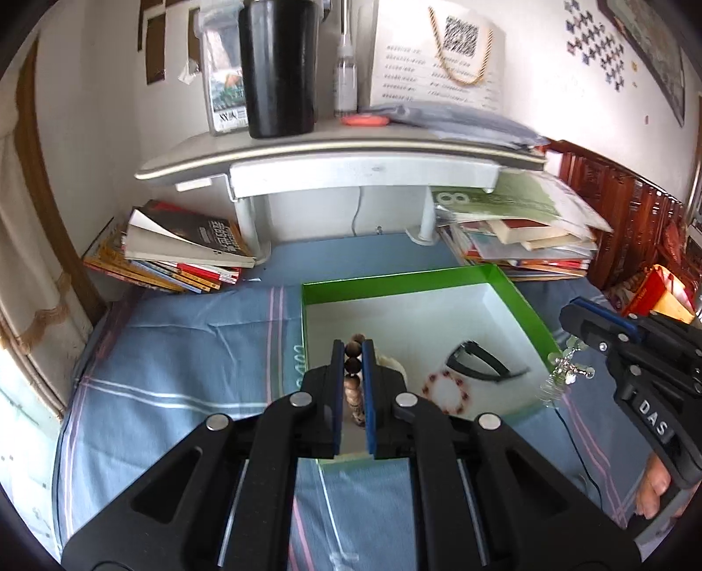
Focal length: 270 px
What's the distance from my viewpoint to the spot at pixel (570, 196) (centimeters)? 35.4cm
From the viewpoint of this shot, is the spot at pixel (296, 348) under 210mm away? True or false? False
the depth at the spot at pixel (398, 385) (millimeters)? 90mm
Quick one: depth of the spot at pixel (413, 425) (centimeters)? 6.9cm
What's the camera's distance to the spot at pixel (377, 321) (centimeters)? 36.0cm
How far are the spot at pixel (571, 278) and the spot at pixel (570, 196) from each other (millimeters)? 171mm
